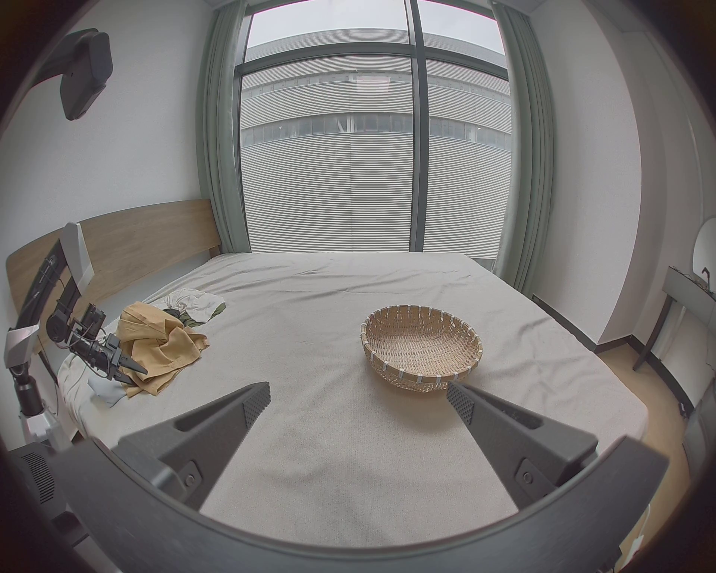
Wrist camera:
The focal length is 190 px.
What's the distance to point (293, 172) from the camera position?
1.32 metres.
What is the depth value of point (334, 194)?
1.38 metres.
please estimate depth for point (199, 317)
0.58 metres.
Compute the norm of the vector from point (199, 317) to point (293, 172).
1.23 metres.
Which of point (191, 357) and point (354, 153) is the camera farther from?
Point (354, 153).
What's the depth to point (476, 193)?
1.21 metres.
